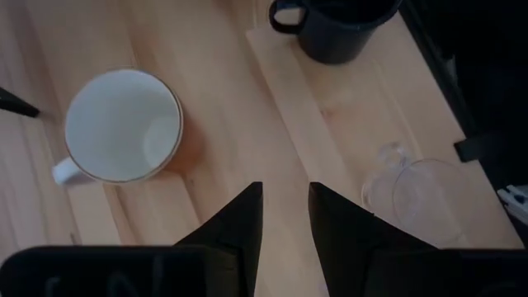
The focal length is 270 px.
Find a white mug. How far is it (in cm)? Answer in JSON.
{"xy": [124, 126], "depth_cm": 20.9}
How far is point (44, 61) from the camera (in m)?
0.338
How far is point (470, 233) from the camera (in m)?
0.306
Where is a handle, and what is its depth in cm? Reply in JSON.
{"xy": [67, 170], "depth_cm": 21.7}
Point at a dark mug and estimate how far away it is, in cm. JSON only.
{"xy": [338, 24], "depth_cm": 24.9}
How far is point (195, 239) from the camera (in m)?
0.062
